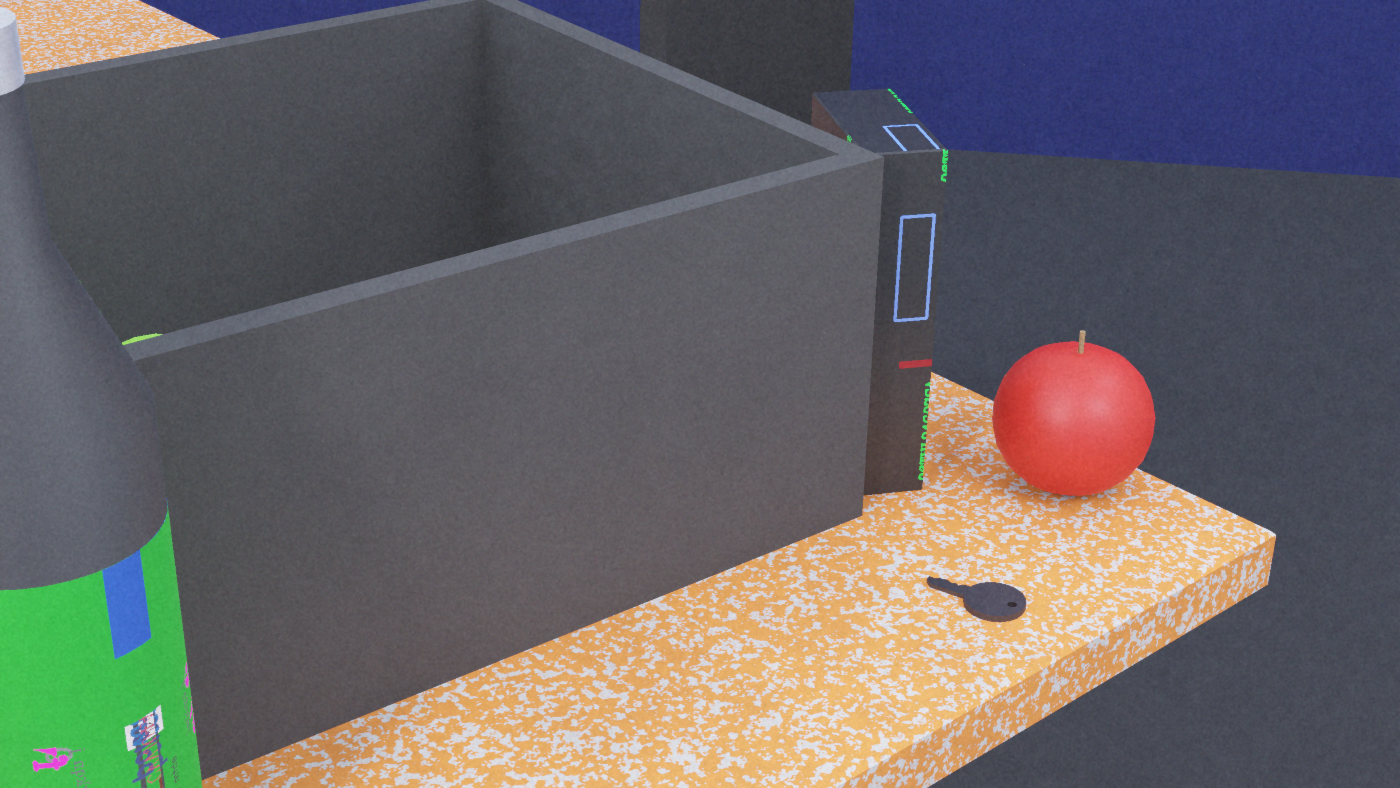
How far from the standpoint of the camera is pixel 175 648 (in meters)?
0.604

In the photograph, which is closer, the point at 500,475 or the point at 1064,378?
the point at 500,475

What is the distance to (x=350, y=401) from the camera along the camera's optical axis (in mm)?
696

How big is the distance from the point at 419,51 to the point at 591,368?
11.97 inches

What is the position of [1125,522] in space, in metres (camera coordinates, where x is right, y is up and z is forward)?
(0.190, -0.057, 0.890)

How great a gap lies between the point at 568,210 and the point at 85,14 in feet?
2.374

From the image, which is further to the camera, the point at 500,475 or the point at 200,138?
the point at 200,138

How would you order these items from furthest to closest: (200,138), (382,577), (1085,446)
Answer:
(200,138) > (1085,446) > (382,577)

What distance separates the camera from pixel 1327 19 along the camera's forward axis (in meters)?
3.302

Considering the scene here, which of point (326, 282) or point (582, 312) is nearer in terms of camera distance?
point (582, 312)

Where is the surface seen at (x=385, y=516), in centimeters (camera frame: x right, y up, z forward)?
(-11.4, -4.5, 72.5)

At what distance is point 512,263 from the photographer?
717mm

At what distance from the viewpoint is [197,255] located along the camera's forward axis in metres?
0.963

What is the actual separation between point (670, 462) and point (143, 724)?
0.885 ft

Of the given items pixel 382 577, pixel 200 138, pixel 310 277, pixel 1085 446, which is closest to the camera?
pixel 382 577

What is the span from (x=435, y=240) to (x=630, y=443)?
0.300m

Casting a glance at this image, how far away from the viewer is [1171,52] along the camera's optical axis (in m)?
3.364

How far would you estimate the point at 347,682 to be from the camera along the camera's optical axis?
74.3cm

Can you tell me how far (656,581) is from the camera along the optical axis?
82.6cm

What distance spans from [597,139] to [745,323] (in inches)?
7.70

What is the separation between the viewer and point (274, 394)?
67.5 centimetres

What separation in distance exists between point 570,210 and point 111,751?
0.465 metres

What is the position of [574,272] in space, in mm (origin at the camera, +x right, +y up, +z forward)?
(-46, 45, 736)
